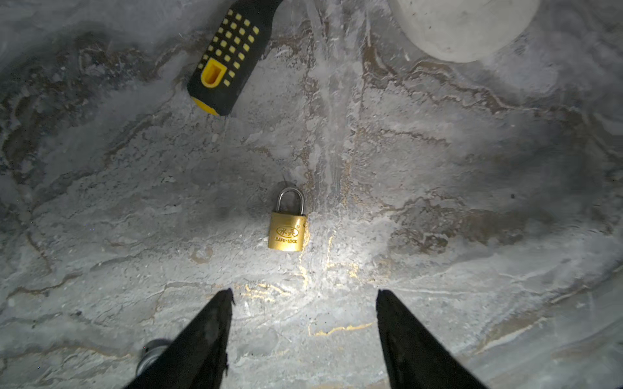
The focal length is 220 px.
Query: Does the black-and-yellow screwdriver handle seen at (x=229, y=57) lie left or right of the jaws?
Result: left
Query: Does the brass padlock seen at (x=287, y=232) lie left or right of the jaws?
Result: left
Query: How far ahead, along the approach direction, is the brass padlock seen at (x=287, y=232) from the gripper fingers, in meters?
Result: 0.058 meters
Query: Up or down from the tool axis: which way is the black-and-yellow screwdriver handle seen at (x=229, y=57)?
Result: up
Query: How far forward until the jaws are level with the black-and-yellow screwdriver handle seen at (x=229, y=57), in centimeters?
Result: 7.8 centimeters
